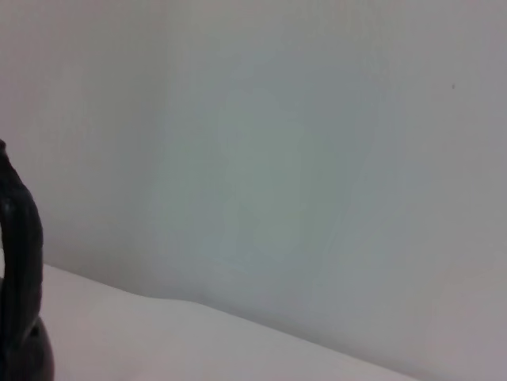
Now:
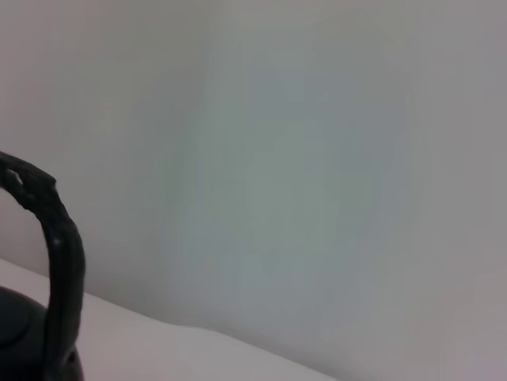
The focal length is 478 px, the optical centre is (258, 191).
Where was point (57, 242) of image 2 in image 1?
[8, 208]
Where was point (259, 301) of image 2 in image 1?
[238, 270]
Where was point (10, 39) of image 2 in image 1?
out of view
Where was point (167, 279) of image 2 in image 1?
[143, 252]
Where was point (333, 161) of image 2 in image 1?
[309, 125]
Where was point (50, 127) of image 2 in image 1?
[12, 98]
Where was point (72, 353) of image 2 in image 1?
[35, 327]
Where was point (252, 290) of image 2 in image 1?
[230, 259]
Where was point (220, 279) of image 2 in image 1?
[197, 249]
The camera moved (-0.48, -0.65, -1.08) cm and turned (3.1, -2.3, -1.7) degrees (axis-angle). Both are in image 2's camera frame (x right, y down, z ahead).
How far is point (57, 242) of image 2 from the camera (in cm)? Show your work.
In image 1: (8, 208)
Lens distortion: small
With the camera's turn undone = (8, 208) rotated by (-3.1, 2.3, 1.7) degrees = (30, 226)
Shift in x = 30 − 57 = -27 px
Pixels from centre = 30 − 258 = -228 px
Depth = (focal length × move right − pixels from centre × move ahead) / shift = (478 × (-0.48) − (-228) × (-1.08)) / (-27) = (-229.44 − 246.24) / (-27) = -475.68 / (-27) = 17.6 cm
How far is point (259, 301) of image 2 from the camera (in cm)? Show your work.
In image 1: (238, 270)
Lens distortion: small
With the camera's turn undone = (238, 270) rotated by (-3.1, 2.3, 1.7) degrees = (254, 296)
Shift in x = 254 − 259 = -5 px, too small to triangulate
Estimated depth ≈ 44.6 cm
